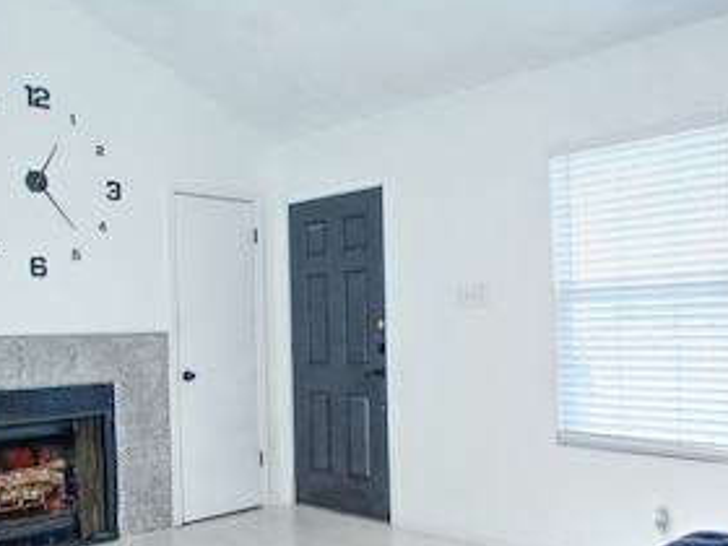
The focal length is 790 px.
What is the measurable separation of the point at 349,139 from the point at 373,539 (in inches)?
96.7

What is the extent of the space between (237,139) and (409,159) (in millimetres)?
1314

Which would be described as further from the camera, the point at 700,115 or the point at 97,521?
the point at 97,521

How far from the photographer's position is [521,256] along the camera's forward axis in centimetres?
413

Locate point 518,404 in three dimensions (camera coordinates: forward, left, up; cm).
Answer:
(412, -82, -70)

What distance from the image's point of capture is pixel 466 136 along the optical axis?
442cm

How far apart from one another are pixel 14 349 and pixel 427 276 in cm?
230

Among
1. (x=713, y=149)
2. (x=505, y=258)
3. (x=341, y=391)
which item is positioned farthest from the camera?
(x=341, y=391)

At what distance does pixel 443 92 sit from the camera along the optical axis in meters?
4.50

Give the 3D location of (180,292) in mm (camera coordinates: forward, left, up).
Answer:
(4963, 1145, -131)

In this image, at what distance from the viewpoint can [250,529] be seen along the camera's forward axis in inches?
186

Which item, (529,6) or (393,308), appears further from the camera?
(393,308)

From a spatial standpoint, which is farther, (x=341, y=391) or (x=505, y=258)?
(x=341, y=391)

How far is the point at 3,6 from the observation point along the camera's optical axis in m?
4.36

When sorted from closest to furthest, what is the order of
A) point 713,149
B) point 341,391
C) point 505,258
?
point 713,149
point 505,258
point 341,391

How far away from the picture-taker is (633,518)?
142 inches

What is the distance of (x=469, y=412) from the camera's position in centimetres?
436

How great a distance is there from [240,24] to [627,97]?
2.07m

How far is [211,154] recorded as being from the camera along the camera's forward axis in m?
5.19

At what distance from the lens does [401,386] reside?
4.71 metres

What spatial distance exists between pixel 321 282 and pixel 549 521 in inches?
85.0

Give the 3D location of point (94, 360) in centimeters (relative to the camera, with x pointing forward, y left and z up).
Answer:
(455, 155, -51)

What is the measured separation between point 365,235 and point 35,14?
7.31 feet
